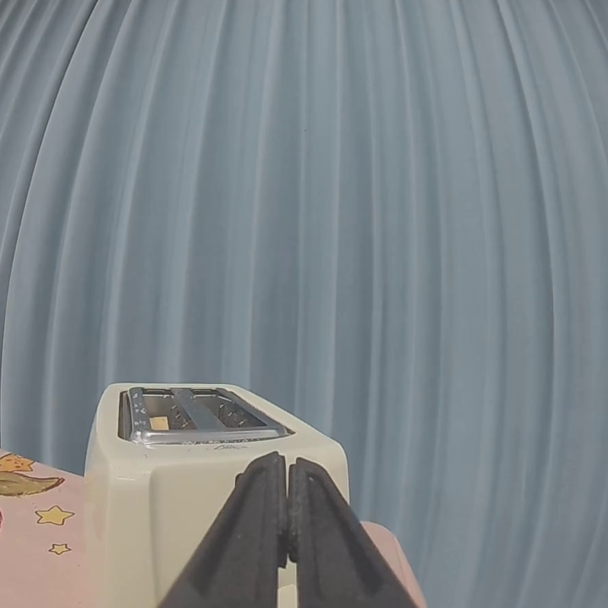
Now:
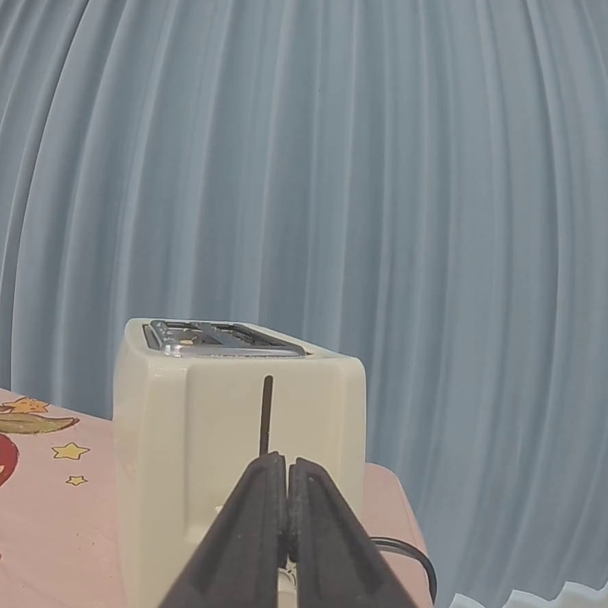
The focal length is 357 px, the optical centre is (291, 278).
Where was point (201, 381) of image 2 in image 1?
[166, 486]
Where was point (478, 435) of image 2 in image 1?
[480, 473]
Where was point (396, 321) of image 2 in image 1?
[391, 363]
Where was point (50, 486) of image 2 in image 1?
[32, 554]
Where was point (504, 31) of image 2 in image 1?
[488, 63]
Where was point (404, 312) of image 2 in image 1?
[399, 353]
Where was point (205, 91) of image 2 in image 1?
[191, 134]
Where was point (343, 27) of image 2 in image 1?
[327, 67]
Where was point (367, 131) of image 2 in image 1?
[355, 171]
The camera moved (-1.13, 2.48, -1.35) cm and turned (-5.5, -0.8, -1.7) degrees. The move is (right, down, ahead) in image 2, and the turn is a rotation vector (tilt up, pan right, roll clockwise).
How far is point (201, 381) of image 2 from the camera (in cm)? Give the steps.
Match in image 1: (166, 486)
Lens distortion: too large to triangulate
Depth ≈ 14.7 cm
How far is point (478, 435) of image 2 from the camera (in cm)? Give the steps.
Match in image 1: (480, 473)
Lens distortion: too large to triangulate
Depth ≈ 82.8 cm
